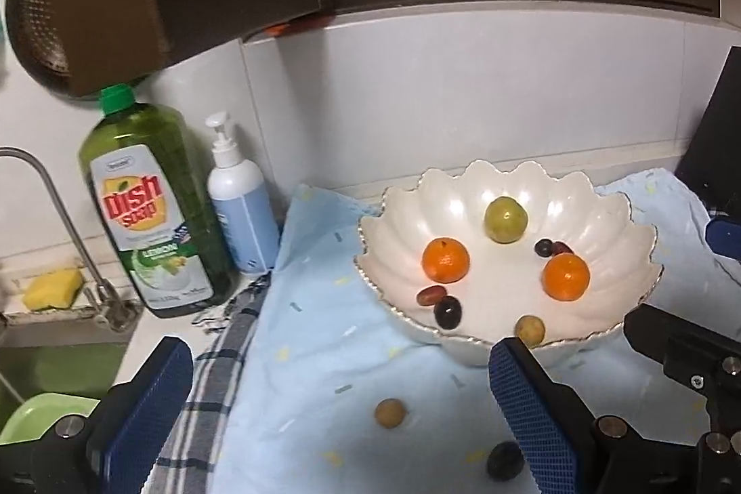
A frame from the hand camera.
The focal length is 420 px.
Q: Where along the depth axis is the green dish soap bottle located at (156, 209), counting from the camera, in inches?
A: 14.3in
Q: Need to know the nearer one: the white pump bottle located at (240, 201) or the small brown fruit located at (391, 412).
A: the small brown fruit
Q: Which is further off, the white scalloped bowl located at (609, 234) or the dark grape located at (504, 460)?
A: the white scalloped bowl
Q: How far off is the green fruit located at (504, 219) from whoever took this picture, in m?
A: 0.412m
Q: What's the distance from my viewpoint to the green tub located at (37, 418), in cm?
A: 47.3cm
